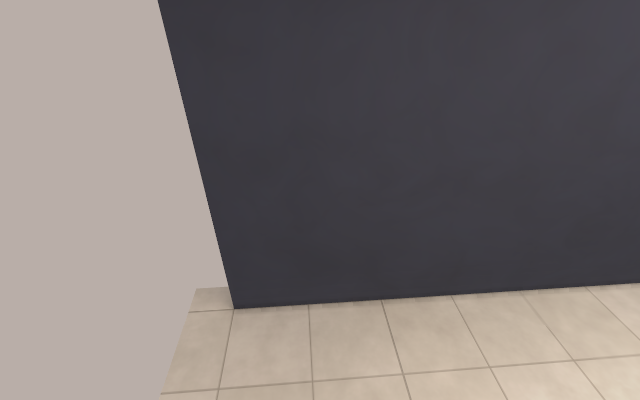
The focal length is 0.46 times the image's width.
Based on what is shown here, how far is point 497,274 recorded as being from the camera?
2029 mm

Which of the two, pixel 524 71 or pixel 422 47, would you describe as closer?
pixel 422 47

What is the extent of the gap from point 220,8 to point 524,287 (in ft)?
8.085

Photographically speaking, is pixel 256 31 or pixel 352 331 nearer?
pixel 256 31

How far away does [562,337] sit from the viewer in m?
1.844

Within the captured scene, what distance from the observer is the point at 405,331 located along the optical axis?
188.0 cm

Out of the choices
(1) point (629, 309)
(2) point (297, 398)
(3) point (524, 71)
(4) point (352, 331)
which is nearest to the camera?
(3) point (524, 71)

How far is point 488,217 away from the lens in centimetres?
174.8

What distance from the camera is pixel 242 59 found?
1.199 meters

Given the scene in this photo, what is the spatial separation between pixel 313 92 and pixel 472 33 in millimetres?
680

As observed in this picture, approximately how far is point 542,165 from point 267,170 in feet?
4.693

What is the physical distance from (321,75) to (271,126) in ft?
1.018

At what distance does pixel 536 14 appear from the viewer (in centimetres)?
119.1

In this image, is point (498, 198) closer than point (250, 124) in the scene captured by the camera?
No

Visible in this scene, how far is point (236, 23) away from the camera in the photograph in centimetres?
113.1

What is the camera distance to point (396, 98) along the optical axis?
133.0cm

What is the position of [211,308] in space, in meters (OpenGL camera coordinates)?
(-0.731, -0.731, -2.026)

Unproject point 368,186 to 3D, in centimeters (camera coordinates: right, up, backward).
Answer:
(25.3, 7.0, -157.0)

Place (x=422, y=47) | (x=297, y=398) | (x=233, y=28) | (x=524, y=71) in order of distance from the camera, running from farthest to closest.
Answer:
(x=297, y=398) > (x=524, y=71) > (x=422, y=47) > (x=233, y=28)

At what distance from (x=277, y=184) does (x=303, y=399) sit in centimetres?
112.0

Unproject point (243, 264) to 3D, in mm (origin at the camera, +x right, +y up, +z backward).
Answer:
(-459, -387, -1804)

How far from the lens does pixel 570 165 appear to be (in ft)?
5.228

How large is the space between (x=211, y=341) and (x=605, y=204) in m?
2.476
